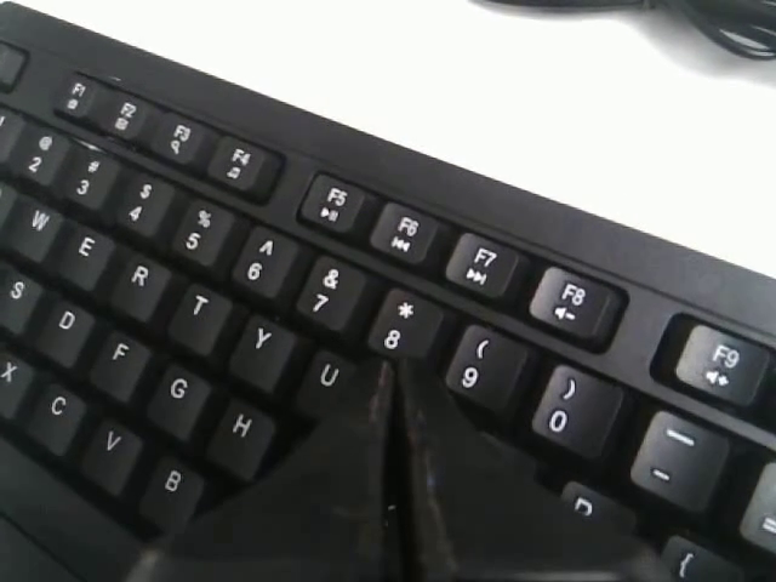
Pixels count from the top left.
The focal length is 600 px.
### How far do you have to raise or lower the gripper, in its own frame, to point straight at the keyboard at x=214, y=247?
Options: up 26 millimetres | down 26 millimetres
up 26 millimetres

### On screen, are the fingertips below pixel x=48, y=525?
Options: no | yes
no

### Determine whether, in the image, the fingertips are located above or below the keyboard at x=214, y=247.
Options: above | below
below

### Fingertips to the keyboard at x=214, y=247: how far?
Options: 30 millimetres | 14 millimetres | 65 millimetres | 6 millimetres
65 millimetres

